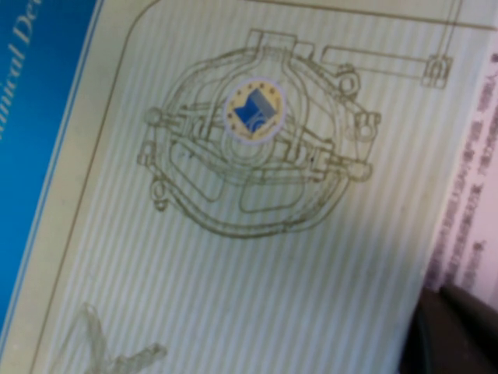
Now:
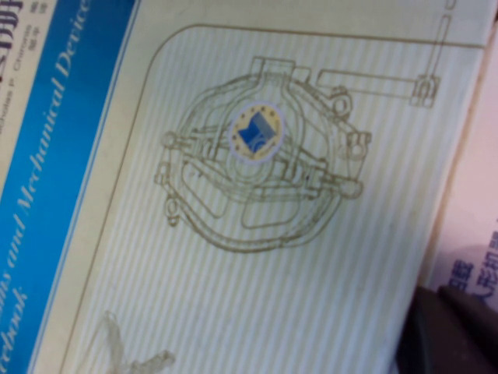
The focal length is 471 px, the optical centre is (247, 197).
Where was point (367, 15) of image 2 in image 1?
out of view
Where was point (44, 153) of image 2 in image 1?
out of view
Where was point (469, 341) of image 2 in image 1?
on the gripper
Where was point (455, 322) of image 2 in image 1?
on the gripper
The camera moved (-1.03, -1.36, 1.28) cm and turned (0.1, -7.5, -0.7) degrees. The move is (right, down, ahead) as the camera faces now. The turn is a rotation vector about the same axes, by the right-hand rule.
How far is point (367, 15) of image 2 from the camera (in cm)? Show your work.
Same point in image 1: out of view, so can't triangulate
Depth ≈ 13.6 cm
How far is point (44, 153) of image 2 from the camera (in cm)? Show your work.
Same point in image 1: out of view, so can't triangulate
Depth ≈ 17.8 cm
